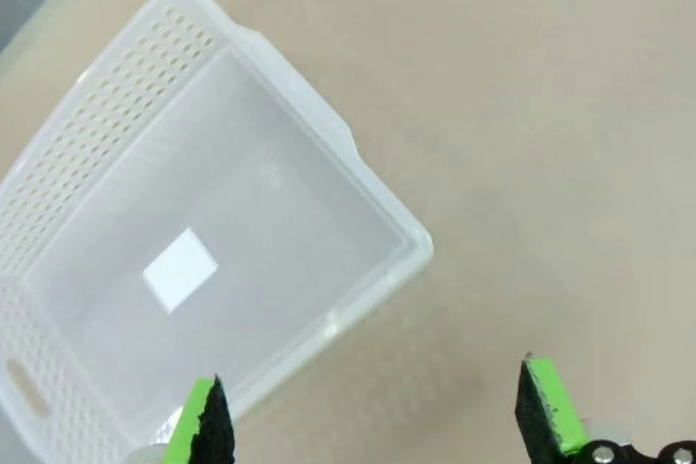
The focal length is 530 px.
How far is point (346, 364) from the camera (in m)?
0.323
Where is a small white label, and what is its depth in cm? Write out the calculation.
Location: (184, 264)
Edges: (162, 252), (196, 289)
Size in pixels = √((196 − 162)² + (289 − 252)²) = 50 px
True size ≈ 3.3 cm
Distance = focal length × true size / size in pixels = 530 × 3.3 / 50 = 35.0 cm
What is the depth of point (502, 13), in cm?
31.2
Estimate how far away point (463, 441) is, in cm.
31.4
